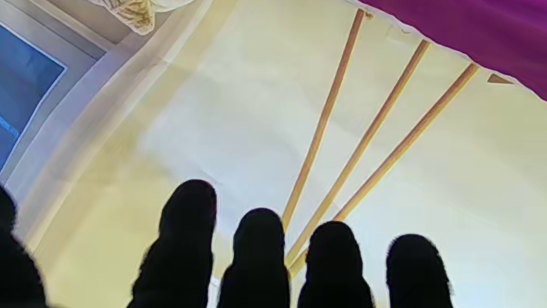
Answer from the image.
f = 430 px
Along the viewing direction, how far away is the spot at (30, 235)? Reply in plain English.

The z-distance from the camera to the spot at (30, 235) is 64.3 centimetres.

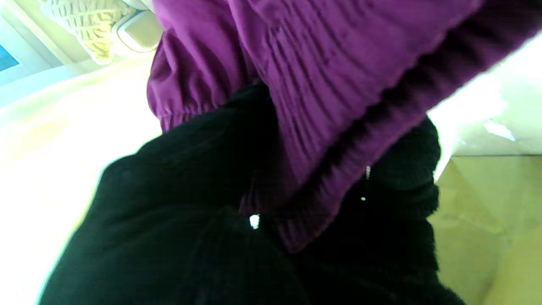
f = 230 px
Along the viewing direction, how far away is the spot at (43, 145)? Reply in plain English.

The z-distance from the camera to the spot at (43, 145) is 47.3 centimetres.

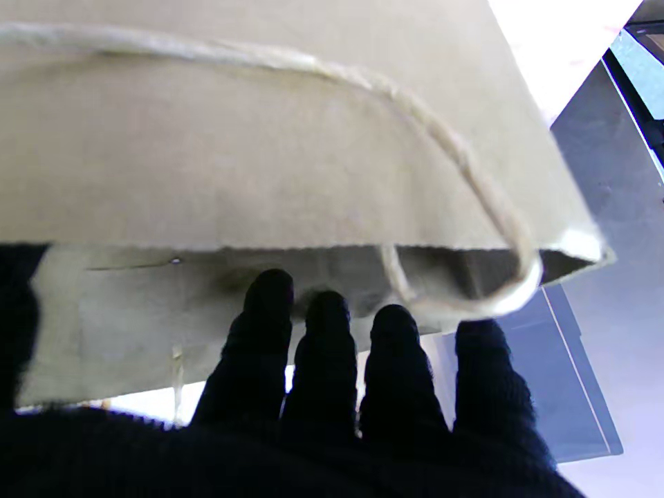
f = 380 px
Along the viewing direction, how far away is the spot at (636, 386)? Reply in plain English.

The z-distance from the camera to the spot at (636, 386) is 49.8 centimetres.

